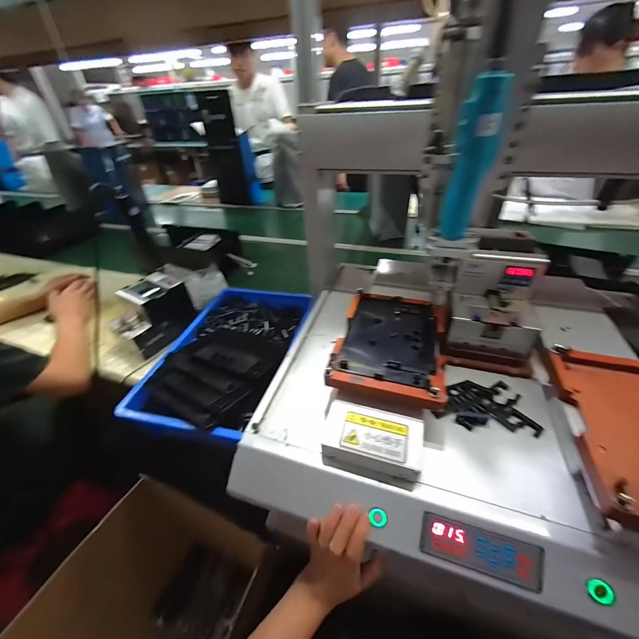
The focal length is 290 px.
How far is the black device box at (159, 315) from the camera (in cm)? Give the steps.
Edges: (180, 280), (124, 339)
True size across the view ≈ 22.2 cm
Size in pixels = √((180 - 124)² + (339 - 280)²) = 81 px
Distance = focal length × true size / size in pixels = 290 × 22.2 / 81 = 79.5 cm
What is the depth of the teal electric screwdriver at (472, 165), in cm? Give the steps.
Edges: (492, 69), (455, 241)
True size across the view ≈ 20.7 cm
Size in pixels = √((492 - 455)² + (241 - 69)²) = 176 px
Distance = focal length × true size / size in pixels = 290 × 20.7 / 176 = 34.1 cm
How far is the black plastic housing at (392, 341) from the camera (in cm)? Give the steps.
Edges: (346, 329), (437, 350)
True size across the view ≈ 14.8 cm
Size in pixels = √((437 - 346)² + (350 - 329)²) = 93 px
Distance = focal length × true size / size in pixels = 290 × 14.8 / 93 = 46.2 cm
